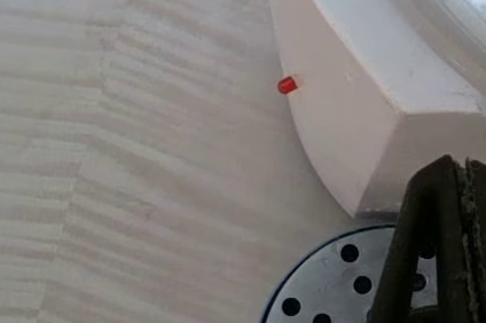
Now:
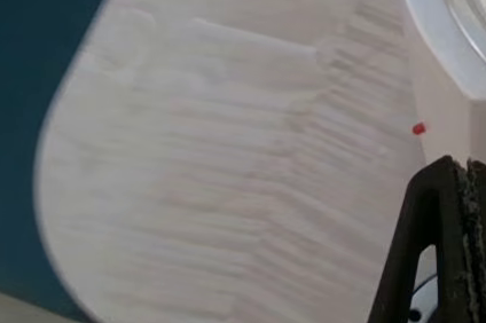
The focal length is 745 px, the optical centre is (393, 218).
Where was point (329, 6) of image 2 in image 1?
out of view
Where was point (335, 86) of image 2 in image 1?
out of view
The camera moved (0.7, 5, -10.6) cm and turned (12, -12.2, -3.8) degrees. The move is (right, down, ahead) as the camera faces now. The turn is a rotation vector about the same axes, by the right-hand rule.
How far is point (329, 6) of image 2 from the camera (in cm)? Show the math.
Same point in image 1: out of view, so can't triangulate
Depth by eye ≈ 54.1 cm
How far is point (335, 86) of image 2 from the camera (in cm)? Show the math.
Same point in image 1: out of view, so can't triangulate
Depth by eye ≈ 52.2 cm
